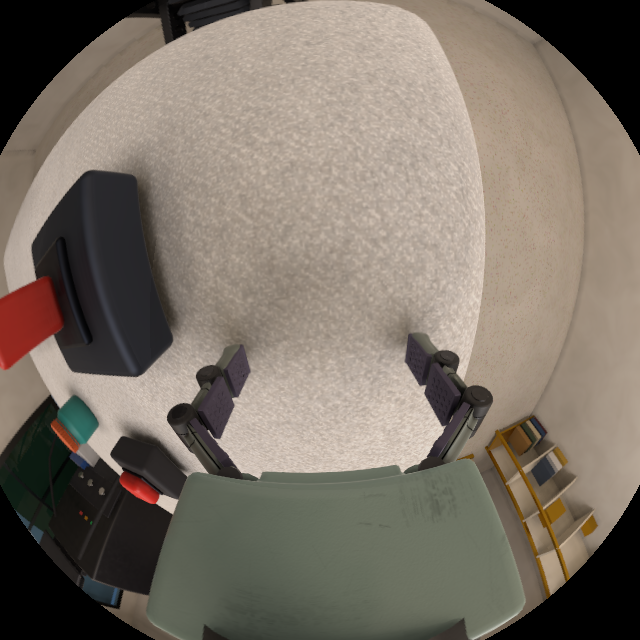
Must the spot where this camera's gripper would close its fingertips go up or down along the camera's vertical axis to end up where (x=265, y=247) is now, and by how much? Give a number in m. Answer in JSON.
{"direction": "up", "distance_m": 0.065}

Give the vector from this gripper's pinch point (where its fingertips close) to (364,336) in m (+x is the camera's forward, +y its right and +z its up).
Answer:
(0.009, 0.026, 0.010)

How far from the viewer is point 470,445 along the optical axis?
158.9 cm

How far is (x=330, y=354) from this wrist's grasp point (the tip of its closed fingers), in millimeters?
15

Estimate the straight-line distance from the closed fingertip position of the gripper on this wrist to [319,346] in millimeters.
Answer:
13

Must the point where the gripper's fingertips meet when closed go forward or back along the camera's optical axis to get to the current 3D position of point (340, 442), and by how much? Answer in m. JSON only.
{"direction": "forward", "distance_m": 0.060}

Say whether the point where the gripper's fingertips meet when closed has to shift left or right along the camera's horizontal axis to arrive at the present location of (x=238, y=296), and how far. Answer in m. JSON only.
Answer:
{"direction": "left", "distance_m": 0.058}

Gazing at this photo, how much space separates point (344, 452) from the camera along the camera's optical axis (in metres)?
0.207

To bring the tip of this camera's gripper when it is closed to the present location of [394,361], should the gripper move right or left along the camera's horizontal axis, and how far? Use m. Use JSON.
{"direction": "right", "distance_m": 0.052}

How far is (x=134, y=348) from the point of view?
9.2 cm

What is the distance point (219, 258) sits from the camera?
0.125 metres

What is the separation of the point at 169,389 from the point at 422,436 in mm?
273

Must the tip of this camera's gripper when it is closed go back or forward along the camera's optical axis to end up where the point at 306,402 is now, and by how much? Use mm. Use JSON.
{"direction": "forward", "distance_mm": 35}

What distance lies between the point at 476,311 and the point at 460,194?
93mm

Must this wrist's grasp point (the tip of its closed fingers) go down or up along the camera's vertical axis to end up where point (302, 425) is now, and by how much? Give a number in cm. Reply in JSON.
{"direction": "down", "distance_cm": 7.7}

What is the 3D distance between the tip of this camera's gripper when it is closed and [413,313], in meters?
0.066

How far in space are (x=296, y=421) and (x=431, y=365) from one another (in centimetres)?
13.4

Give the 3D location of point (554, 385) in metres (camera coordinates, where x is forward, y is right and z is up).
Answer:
(1.201, 2.405, -0.672)

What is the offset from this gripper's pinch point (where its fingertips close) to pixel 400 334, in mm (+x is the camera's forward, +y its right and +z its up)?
(8, 53, 11)

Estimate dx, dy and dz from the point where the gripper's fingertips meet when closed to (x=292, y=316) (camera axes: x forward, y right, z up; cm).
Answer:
(0.3, -2.2, 2.4)
